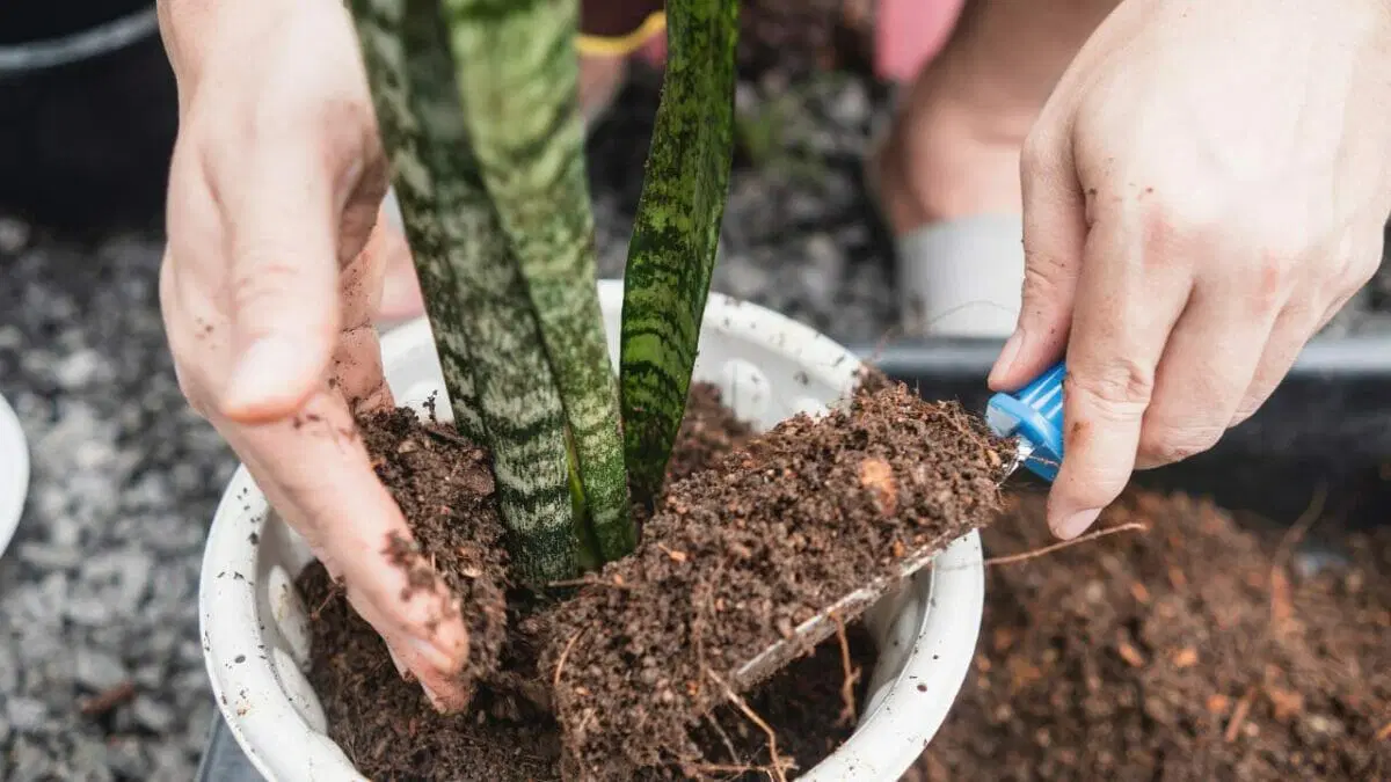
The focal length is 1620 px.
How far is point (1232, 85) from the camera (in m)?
0.414
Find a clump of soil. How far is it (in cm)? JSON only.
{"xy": [754, 569], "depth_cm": 38.0}
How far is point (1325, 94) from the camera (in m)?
0.418
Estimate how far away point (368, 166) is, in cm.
36.1
